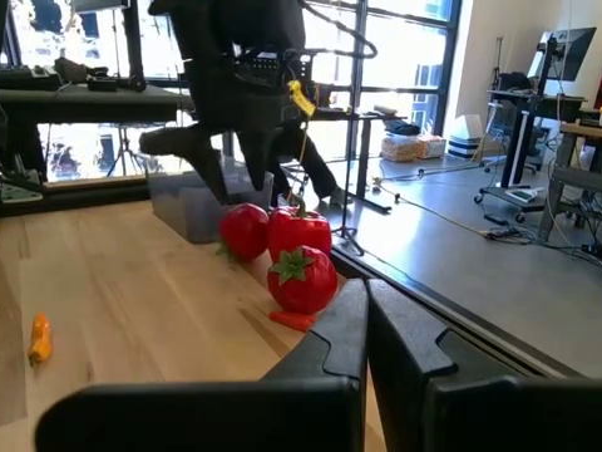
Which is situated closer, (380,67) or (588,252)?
(588,252)

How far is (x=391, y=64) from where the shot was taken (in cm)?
477.5

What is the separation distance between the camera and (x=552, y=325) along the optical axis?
73.05 inches

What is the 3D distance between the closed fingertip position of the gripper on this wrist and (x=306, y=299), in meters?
0.290

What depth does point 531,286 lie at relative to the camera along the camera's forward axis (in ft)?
7.299

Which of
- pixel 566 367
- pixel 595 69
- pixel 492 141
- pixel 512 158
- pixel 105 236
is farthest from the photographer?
pixel 492 141

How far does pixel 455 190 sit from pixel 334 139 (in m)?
1.340

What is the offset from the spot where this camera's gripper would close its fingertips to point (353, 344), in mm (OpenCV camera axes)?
(-11, 1, -40)

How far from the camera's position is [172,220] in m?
0.612

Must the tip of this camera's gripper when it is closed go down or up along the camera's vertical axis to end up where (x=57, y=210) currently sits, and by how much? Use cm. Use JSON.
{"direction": "up", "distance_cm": 4.4}

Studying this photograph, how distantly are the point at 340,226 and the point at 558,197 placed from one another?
5.317 ft

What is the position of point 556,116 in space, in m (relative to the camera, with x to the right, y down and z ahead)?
(1.929, -0.831, 2.903)

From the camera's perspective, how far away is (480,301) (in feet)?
6.767

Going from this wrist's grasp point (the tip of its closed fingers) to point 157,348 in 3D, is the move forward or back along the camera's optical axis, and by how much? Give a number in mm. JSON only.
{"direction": "forward", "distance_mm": 257}

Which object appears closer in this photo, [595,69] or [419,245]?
[419,245]

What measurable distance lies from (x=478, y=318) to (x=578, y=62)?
2176 millimetres

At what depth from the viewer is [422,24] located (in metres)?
4.694

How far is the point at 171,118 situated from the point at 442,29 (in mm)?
4696

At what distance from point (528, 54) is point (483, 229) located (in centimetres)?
354.2

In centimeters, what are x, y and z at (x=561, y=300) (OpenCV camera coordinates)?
(141.3, 40.5, 208.0)

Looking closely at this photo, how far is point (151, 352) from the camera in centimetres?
35.9

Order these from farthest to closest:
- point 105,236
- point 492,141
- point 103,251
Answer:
point 492,141
point 105,236
point 103,251

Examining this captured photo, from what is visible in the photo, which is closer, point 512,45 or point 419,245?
point 419,245

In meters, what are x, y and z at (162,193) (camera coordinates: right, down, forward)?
(-0.204, -0.048, 0.622)

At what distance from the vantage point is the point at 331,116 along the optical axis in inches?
106.75

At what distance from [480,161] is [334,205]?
2849mm

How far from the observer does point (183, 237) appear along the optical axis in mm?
589
